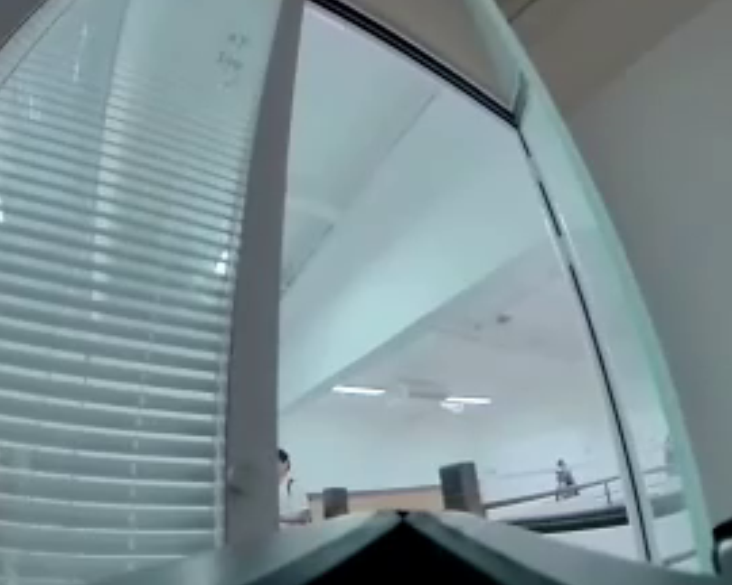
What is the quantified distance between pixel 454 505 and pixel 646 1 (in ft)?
8.452

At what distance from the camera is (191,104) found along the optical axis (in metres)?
0.560

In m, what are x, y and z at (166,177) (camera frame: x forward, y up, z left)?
(0.486, 0.146, 0.252)

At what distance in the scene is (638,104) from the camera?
4.176ft

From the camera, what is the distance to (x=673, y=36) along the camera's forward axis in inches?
45.87

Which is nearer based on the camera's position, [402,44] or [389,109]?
[402,44]

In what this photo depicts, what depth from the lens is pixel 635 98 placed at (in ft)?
4.210

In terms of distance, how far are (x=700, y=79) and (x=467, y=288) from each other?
56.58 inches

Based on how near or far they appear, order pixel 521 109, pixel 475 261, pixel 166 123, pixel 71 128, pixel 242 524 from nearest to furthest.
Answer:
pixel 242 524
pixel 71 128
pixel 166 123
pixel 521 109
pixel 475 261

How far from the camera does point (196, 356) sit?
1.353 feet

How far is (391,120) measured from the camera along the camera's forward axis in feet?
9.408

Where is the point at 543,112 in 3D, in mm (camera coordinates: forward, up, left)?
(1244, 620, -591)

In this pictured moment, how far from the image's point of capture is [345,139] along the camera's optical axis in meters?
2.993

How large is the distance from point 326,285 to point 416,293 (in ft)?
3.873

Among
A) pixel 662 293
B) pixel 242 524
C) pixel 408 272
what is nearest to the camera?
pixel 242 524

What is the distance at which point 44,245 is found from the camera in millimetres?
369

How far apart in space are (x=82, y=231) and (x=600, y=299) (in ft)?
3.588

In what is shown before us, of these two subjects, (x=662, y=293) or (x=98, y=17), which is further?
(x=662, y=293)

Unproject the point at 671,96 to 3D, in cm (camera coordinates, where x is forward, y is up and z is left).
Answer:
(115.9, 72.5, -107.7)

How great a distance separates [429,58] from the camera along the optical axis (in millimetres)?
1163

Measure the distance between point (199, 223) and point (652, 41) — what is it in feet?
6.328

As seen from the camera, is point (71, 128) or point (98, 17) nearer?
point (71, 128)

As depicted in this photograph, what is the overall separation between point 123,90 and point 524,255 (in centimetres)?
177.5
